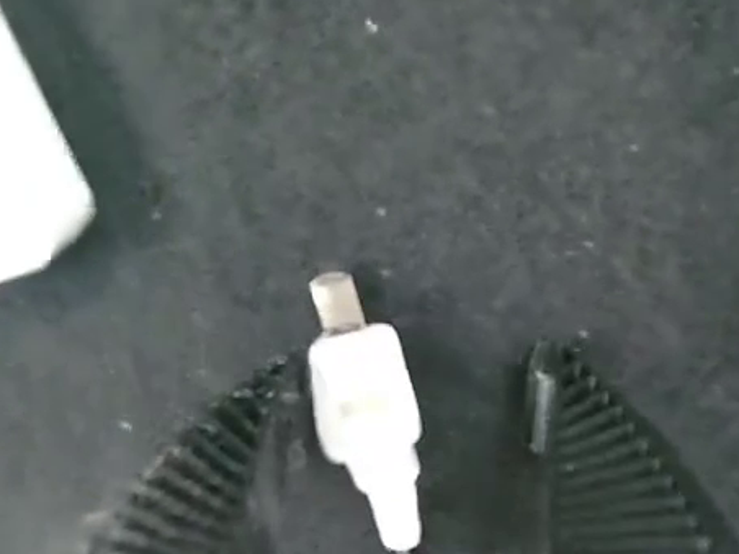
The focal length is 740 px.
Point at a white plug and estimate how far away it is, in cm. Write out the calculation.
Location: (367, 412)
Endpoints: (347, 275), (386, 547)
Apparent size = sqrt((386 - 347)**2 + (547 - 275)**2) = 275 px
True size ~ 4.4 cm
Depth = focal length * true size / apparent size = 740 * 4.4 / 275 = 11.8 cm
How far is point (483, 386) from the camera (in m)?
0.124
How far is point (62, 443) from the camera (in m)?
0.127
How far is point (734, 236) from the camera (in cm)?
11.4
